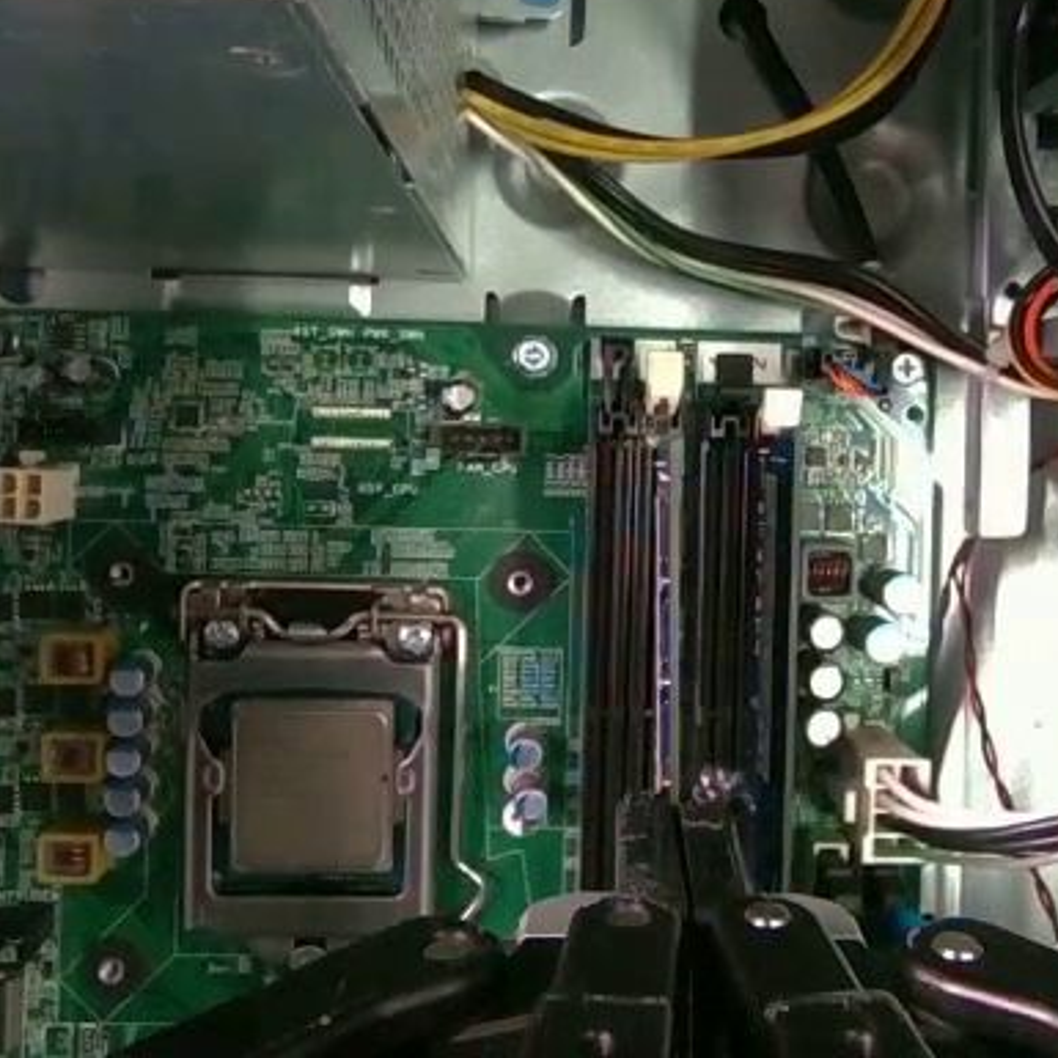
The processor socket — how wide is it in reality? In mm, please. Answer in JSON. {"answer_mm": 30}
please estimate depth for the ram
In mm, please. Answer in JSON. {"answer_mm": 199}
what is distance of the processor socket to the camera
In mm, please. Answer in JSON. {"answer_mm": 201}
